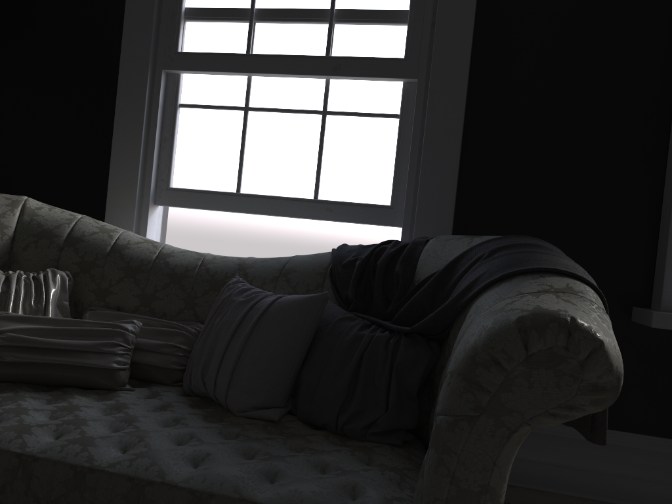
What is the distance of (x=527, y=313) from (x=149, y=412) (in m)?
1.24

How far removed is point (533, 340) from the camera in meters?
1.19

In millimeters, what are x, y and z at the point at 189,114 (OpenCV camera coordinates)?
(-797, -811, 3163)

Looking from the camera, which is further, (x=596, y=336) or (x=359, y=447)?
(x=359, y=447)

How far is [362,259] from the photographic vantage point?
7.35 ft

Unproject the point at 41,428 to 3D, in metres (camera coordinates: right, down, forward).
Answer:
(-0.82, 0.46, 1.63)

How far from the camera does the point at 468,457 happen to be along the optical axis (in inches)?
48.6

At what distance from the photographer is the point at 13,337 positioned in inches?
79.1

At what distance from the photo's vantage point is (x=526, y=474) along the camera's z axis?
2.77 metres

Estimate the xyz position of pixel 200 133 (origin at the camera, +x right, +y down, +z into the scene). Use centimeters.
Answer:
(-73, -70, 315)

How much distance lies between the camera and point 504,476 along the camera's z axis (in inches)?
48.4

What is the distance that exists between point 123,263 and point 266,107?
1.13 meters

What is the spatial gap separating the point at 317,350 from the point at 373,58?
5.27 ft

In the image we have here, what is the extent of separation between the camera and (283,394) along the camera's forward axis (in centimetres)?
196

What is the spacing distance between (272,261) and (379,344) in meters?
0.80

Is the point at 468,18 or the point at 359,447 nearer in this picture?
the point at 359,447

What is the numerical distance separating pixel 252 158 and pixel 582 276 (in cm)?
200

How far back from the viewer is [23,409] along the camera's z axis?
175 centimetres

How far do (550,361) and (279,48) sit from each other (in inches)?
92.3

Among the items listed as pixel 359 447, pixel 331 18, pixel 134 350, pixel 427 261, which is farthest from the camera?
pixel 331 18

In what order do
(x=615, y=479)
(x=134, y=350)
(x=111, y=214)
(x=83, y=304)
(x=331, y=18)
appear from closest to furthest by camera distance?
(x=134, y=350), (x=83, y=304), (x=615, y=479), (x=331, y=18), (x=111, y=214)

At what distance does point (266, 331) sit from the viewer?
6.44 ft
